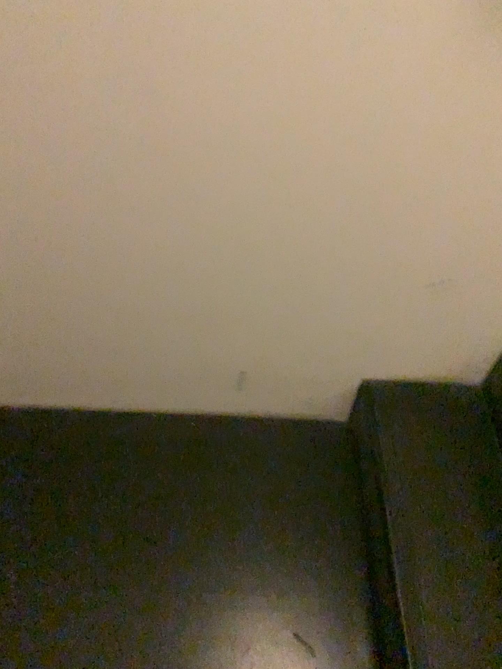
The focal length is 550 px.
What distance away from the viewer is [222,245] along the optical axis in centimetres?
97

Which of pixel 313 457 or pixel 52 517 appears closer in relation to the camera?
pixel 52 517

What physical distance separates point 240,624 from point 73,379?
0.63m

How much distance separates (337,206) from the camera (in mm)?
901

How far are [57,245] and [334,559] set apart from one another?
2.73ft

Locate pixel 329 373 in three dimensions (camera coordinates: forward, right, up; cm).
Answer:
(125, 18, -10)

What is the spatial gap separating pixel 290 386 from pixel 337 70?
0.74m

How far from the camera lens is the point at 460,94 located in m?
0.76

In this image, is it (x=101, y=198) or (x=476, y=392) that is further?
(x=476, y=392)

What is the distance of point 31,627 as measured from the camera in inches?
41.4

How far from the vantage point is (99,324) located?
3.70 feet

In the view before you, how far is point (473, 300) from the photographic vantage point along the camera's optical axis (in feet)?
3.47

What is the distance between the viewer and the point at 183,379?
4.17 ft

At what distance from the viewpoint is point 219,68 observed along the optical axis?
0.73 m

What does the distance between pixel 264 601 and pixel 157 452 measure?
40 centimetres

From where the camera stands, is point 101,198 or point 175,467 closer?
point 101,198

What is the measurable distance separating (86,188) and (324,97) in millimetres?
391

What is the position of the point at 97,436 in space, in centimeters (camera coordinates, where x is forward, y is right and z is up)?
(131, -36, -26)

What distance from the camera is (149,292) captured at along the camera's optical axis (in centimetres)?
106

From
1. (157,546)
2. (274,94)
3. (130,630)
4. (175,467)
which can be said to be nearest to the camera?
(274,94)

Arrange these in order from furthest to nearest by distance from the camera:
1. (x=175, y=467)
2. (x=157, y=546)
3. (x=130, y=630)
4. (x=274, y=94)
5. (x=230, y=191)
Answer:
(x=175, y=467) > (x=157, y=546) > (x=130, y=630) > (x=230, y=191) > (x=274, y=94)

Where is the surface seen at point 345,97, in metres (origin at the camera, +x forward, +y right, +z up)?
(0.76, 0.13, 0.32)

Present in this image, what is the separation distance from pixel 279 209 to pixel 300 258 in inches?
4.6
